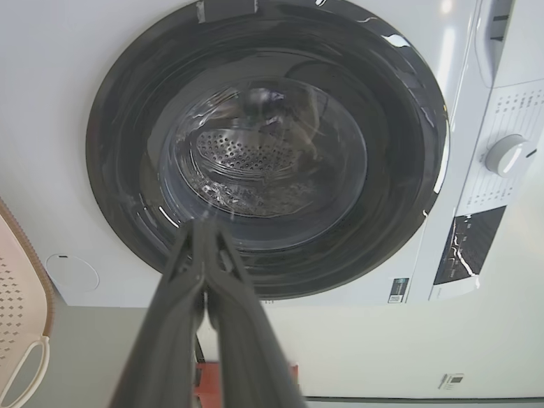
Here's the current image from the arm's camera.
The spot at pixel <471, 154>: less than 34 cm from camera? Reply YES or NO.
NO

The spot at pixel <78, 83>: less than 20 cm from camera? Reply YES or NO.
NO

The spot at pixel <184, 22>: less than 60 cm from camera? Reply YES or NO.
YES

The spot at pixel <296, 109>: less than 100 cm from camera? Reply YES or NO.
YES

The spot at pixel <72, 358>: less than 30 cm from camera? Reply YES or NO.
NO

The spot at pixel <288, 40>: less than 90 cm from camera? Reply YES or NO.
YES

